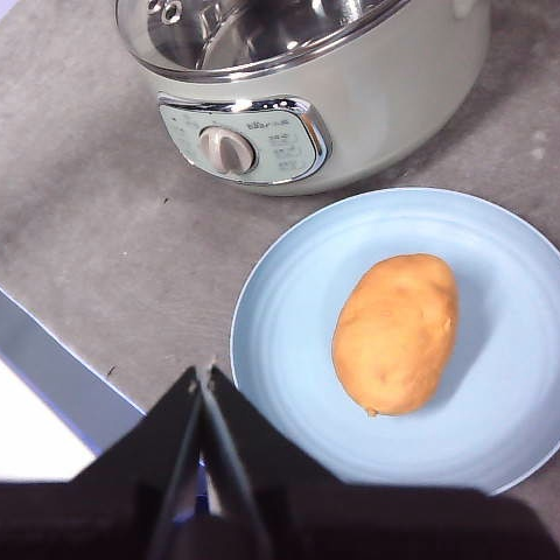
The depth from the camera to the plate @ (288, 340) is 0.355 metres.
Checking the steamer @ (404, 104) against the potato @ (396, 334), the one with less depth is the potato.
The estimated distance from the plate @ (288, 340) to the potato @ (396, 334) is 0.092 metres.
